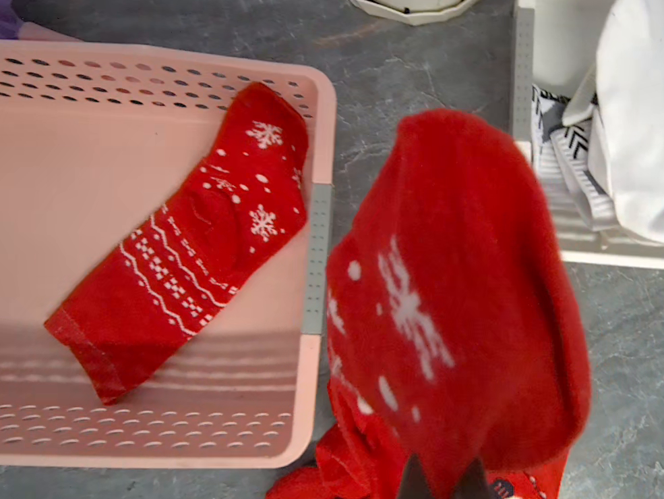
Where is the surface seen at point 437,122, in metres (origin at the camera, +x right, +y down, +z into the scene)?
(0.021, -0.023, 0.085)

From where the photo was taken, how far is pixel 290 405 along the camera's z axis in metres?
0.33

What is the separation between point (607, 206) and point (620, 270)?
7.4 centimetres

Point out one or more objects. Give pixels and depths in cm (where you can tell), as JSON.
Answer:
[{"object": "pink basket", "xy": [57, 439], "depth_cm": 29.9}, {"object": "red snowflake sock", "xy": [449, 298]}]

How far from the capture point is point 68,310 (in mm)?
362

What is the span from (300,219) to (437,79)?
0.15 metres

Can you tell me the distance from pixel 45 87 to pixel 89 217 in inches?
3.38

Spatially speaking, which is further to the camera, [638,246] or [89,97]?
[89,97]

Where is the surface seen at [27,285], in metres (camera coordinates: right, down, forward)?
(-0.208, 0.022, 0.378)

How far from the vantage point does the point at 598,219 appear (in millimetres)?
269

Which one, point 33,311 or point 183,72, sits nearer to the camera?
point 183,72

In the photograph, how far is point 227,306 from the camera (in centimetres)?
35.8

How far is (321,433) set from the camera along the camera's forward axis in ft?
1.08

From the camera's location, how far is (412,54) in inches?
13.69

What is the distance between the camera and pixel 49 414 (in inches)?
13.30

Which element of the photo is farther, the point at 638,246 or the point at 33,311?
the point at 33,311

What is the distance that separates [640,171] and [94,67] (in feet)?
1.14

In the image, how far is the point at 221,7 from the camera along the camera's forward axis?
374mm
